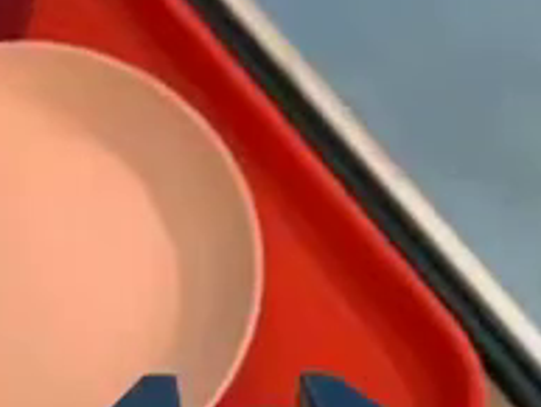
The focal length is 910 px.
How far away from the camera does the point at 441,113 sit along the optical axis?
5.429 ft

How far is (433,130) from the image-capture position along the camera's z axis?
1.637 m

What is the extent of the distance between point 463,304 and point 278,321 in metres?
0.106

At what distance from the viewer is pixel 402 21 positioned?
172.0cm

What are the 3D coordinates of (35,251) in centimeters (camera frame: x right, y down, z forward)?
(-13.2, 2.7, 49.4)

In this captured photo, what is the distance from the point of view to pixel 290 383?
1.647 ft

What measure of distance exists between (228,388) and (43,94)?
0.199 metres

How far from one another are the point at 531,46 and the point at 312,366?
1380mm

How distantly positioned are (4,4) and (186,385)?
238 mm

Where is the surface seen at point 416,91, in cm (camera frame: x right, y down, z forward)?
(25.1, -19.6, 166.4)

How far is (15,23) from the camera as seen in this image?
52.8 centimetres

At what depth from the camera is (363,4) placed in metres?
1.717

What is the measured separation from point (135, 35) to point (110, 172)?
0.098m

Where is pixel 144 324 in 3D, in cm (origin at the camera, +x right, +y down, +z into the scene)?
(-7.0, 6.6, 49.1)

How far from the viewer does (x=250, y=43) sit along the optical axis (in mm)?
571

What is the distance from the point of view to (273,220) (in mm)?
538

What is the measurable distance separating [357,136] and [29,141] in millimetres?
196

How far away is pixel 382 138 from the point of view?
1606 millimetres
